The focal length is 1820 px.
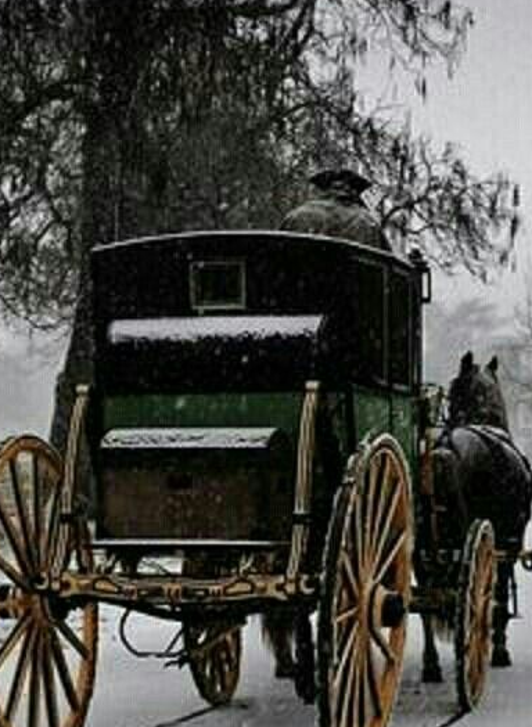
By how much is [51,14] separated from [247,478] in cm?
662

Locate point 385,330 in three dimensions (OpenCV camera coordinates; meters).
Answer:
(0.57, -0.16, 8.70)

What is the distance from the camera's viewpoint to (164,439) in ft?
25.9

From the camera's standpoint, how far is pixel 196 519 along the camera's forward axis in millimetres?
7809

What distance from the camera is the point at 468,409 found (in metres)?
11.9

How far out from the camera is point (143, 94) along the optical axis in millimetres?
16348

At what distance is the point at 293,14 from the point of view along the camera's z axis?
22744 millimetres

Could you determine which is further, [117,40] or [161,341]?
[117,40]

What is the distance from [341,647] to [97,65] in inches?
354

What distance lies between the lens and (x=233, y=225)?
2265 centimetres

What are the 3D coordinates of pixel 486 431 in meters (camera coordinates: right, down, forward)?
(1.39, 0.43, 11.43)

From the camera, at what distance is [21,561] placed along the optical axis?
777 cm

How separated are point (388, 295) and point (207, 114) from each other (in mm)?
9531

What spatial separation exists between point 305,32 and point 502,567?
13.3 m

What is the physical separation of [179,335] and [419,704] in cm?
261

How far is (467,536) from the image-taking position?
959 centimetres

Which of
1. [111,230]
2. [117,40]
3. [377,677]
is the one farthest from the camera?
[111,230]

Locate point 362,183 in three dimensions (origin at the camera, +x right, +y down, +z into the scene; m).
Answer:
(0.51, -0.96, 9.66)

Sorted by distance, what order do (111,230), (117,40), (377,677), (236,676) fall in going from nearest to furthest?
(377,677)
(236,676)
(117,40)
(111,230)

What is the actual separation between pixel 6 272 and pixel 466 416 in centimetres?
822

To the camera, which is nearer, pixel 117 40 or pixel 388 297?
pixel 388 297

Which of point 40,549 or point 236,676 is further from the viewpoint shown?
point 236,676

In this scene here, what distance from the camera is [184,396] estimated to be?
321 inches
